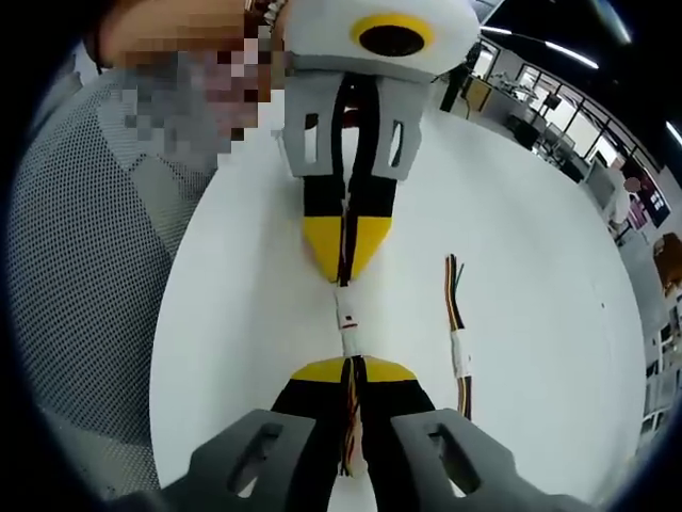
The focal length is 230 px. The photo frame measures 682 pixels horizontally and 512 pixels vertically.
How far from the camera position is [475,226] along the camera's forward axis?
0.688ft

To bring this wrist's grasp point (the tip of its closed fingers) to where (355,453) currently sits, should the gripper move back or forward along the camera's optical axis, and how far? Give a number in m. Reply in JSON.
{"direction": "back", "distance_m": 0.029}

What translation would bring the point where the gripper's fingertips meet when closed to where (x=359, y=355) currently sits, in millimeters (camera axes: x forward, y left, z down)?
(0, 4, 2)

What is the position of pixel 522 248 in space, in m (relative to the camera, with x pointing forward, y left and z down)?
(0.210, -0.208, -0.015)

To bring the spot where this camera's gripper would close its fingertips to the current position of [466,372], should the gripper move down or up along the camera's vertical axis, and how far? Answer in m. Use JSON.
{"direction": "down", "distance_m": 0.019}

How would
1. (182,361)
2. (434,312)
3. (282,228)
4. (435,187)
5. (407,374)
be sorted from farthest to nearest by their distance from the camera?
(435,187) > (282,228) > (434,312) > (182,361) > (407,374)

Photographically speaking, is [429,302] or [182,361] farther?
[429,302]

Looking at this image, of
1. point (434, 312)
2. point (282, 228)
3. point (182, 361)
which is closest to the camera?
point (182, 361)

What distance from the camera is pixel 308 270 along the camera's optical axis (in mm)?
157

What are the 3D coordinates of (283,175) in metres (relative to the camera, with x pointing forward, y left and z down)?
(0.207, 0.064, -0.084)

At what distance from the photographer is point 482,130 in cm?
42.7

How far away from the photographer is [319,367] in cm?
9.5

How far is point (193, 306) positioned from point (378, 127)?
16.4cm

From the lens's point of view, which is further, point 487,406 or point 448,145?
point 448,145

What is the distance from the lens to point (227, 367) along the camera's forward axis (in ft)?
0.373

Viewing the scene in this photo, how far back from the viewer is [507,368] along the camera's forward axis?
0.133 meters

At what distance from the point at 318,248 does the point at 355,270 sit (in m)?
0.028

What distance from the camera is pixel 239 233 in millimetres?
166

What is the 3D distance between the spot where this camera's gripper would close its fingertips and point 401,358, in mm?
24

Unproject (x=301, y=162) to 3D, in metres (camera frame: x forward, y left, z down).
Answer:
(0.108, 0.024, -0.051)

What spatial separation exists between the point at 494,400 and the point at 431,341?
7.7cm

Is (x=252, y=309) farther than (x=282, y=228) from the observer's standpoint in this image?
No

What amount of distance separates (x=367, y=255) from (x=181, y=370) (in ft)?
0.480

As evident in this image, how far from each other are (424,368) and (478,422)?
0.217 feet

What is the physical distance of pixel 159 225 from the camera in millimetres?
176

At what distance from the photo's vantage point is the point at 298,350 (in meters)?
0.128
